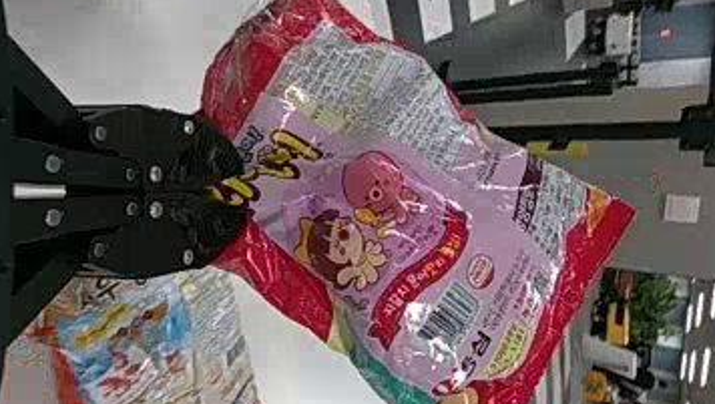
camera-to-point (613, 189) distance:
1.9 m
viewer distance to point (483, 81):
2.4 m
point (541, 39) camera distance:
4.4 m
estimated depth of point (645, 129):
1.1 m
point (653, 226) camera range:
1.9 m
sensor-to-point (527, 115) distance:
2.2 m
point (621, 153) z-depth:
1.8 m
